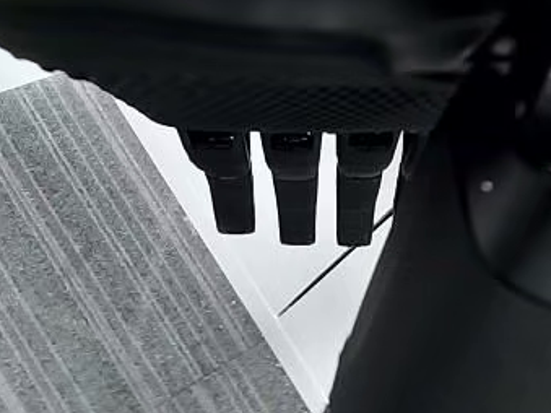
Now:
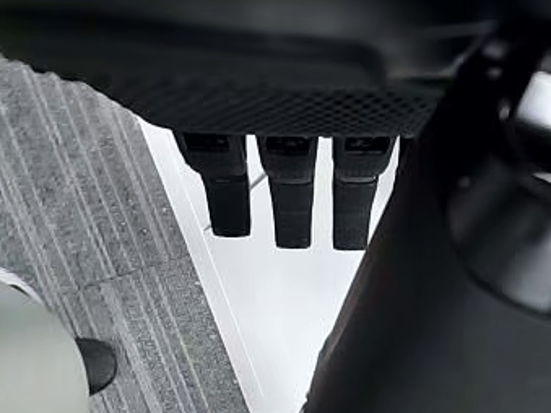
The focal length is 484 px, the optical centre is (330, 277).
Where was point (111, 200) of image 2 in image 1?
[184, 306]
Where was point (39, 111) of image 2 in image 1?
[108, 240]
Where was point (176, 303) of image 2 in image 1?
[262, 389]
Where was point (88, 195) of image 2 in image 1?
[164, 306]
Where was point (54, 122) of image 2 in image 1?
[122, 248]
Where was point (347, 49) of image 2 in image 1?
on the gripper
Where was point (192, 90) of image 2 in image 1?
on the gripper
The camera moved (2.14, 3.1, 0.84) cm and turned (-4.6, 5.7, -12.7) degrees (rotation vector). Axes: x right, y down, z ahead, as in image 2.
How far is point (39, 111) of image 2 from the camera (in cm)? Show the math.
Match in image 1: (108, 240)
Lens distortion: small
Without the rotation = (108, 240) rotated by (4.6, -5.7, 12.7) degrees = (63, 141)
Parallax in y = 141 - 111 = 30 px
Pixels from centre = 141 - 277 = -136 px
Depth = (focal length * move down - pixels from centre * move ahead) / parallax = (484 * 3.1 - (-136) * 0.84) / 30 = (1500.4 - (-114.24)) / 30 = 1614.64 / 30 = 53.8 cm
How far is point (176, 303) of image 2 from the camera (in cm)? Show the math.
Match in image 1: (262, 389)
Lens distortion: small
Without the rotation = (262, 389) rotated by (4.6, -5.7, 12.7) degrees = (195, 328)
Parallax in y = 328 - 303 = 25 px
Pixels from centre = 328 - 277 = 51 px
Depth = (focal length * move down - pixels from centre * move ahead) / parallax = (484 * 3.1 - 51 * 0.84) / 25 = (1500.4 - 42.84) / 25 = 1457.56 / 25 = 58.3 cm
